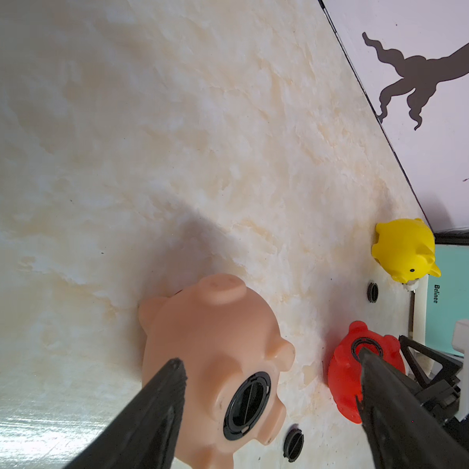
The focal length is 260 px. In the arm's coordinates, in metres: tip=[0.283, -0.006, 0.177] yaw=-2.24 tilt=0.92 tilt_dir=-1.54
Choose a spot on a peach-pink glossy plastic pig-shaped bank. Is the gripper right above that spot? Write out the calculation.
Peach-pink glossy plastic pig-shaped bank: pixel (213, 326)
Spot straight below the gripper: (125, 303)
Error right in the image ≈ 0.028 m
Error up in the image ≈ -0.006 m
Image right, in the arm's axes = (cos(yaw), sin(yaw)) = (cos(-2.24), sin(-2.24)) = (-0.620, -0.784)
Image up, in the arm's axes = (-sin(yaw), cos(yaw)) = (0.784, -0.620)
Move = error right × image right + error up × image up = 0.028 × (-0.620, -0.784) + (-0.006) × (0.784, -0.620) = (-0.022, -0.018) m
Target = tip + move = (0.283, -0.006) + (-0.022, -0.018) = (0.261, -0.024) m
Distance to move = √((-0.022)² + (-0.018)²) = 0.028 m
Lined up (within 0.02 m)? 0.028 ≥ 0.02, so no
